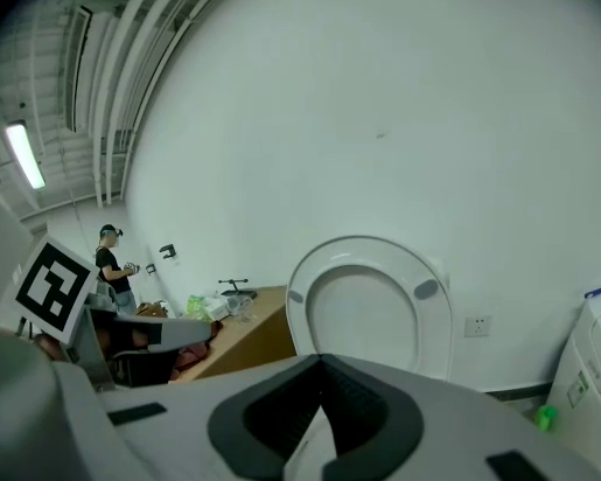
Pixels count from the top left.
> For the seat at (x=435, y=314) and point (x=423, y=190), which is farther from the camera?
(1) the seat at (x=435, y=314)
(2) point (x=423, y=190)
2
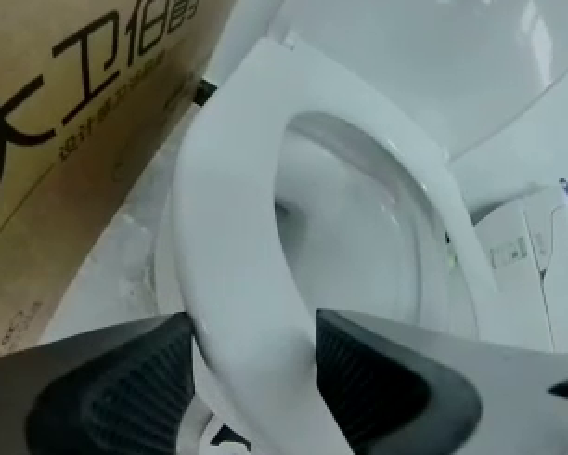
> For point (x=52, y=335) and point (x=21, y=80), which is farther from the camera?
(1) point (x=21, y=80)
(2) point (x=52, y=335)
2
